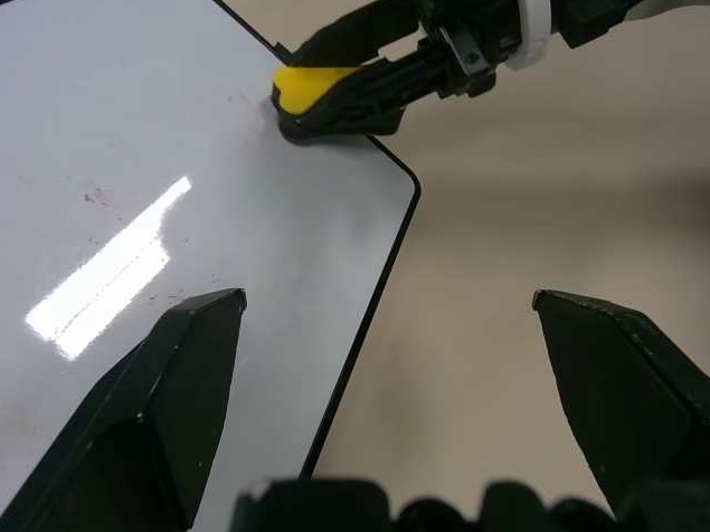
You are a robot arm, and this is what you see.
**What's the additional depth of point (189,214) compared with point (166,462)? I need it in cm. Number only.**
11.4

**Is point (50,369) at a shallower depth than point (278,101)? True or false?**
true

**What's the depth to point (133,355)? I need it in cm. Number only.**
6.8

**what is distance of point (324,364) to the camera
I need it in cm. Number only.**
18.5

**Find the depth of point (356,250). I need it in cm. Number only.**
22.0

